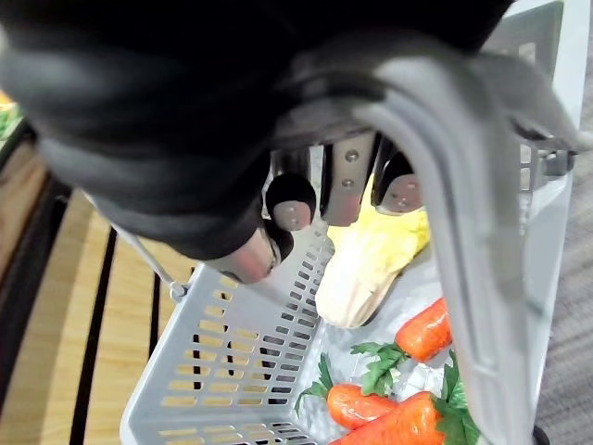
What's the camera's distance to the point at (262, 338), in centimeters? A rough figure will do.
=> It's 32 centimeters away.
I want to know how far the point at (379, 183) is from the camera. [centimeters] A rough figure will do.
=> Around 10 centimeters.
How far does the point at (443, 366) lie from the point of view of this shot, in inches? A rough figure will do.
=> The point at (443, 366) sits about 10 inches away.
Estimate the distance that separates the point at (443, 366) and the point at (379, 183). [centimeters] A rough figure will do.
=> I'd say 24 centimeters.
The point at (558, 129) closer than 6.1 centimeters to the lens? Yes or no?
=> no
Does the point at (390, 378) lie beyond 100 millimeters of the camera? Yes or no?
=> yes
